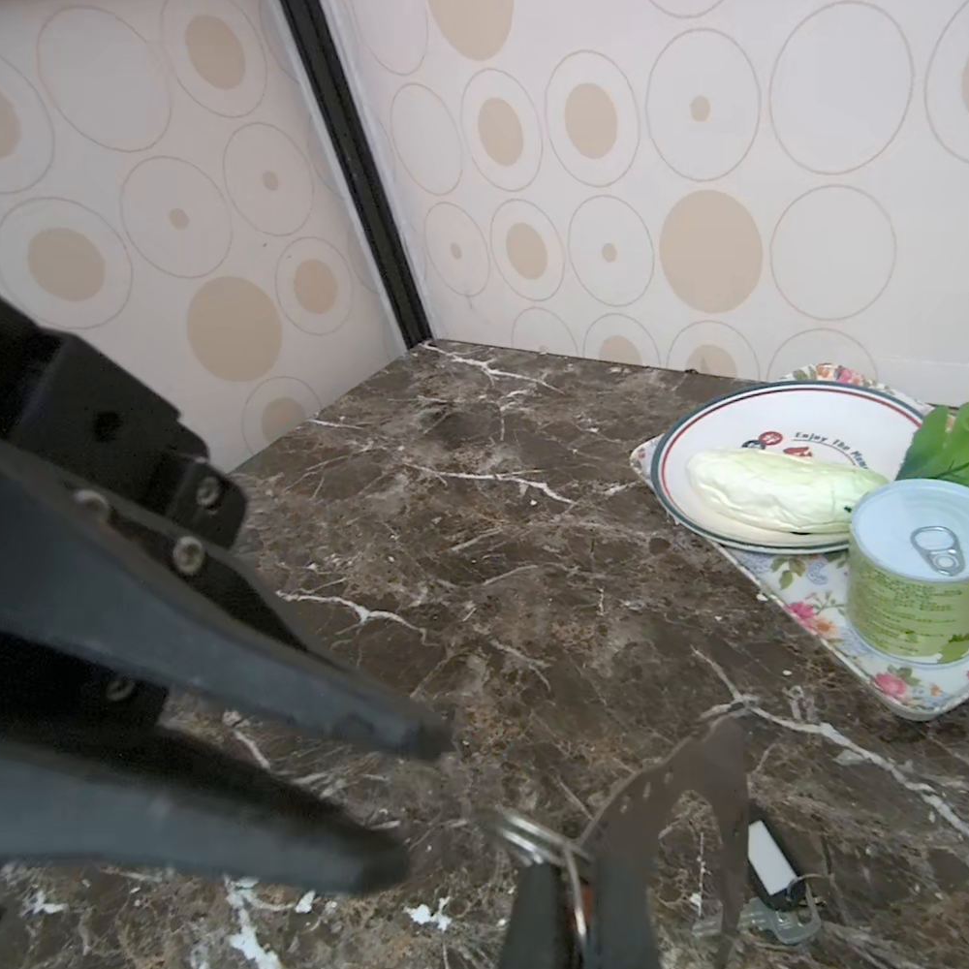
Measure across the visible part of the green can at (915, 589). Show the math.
Real span ≈ 9.2 cm
Edges: (897, 657), (945, 482)
Span in the image = sqrt((945 - 897)^2 + (657 - 482)^2) = 181 px
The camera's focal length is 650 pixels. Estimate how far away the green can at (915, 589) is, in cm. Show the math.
Depth = focal length * real span / span in the image = 650 * 9.2 / 181 = 33.0 cm
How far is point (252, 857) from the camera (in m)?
0.082
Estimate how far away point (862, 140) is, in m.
0.490
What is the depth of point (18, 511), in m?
0.086
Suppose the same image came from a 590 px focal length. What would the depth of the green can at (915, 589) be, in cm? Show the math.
Depth = focal length * real span / span in the image = 590 * 9.2 / 181 = 30.0 cm
